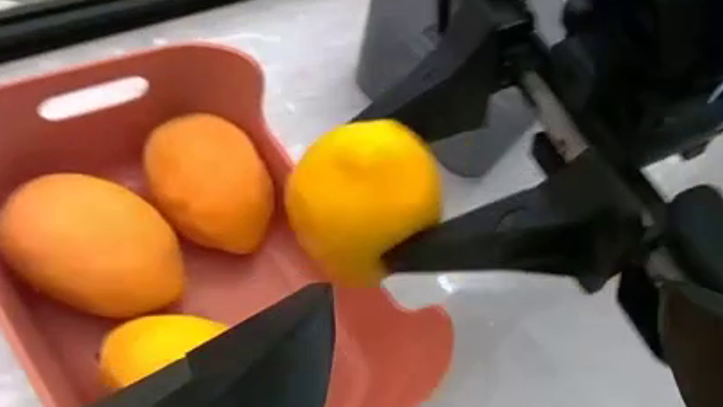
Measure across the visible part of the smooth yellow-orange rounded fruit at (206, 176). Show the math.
True span ≈ 7.6 cm
Edges: (172, 120), (251, 251)
Span in the image = √((251 − 172)² + (251 − 120)²) = 153 px
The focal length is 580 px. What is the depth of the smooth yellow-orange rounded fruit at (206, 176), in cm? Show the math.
Distance from the camera = focal length × true span ÷ span in the image = 580 × 7.6 ÷ 153 = 28.8 cm
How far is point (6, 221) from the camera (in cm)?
23.8
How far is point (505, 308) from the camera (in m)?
0.37
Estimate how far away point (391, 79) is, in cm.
38.7
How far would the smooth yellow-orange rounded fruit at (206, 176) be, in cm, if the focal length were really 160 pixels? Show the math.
Distance from the camera = focal length × true span ÷ span in the image = 160 × 7.6 ÷ 153 = 7.9 cm
